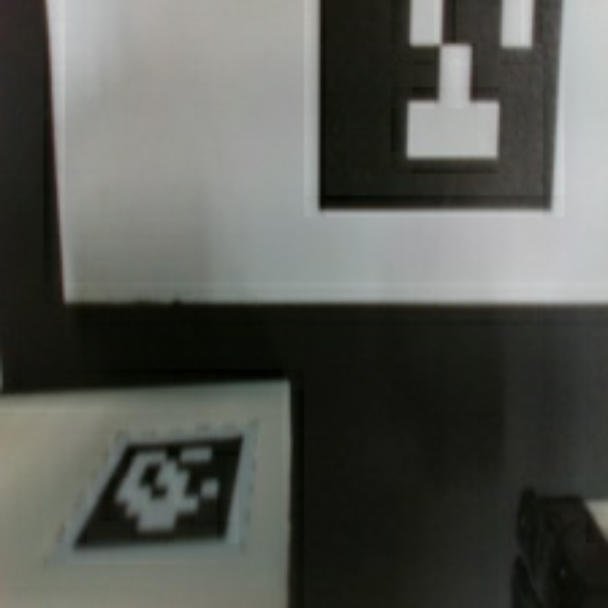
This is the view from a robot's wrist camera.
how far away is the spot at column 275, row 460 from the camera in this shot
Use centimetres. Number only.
6.7
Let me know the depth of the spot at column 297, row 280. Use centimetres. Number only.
9.0
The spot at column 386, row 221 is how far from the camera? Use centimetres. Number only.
8.9
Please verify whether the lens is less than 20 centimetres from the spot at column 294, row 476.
yes
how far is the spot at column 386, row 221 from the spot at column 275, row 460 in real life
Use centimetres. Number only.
3.9
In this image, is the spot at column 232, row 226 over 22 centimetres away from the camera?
no
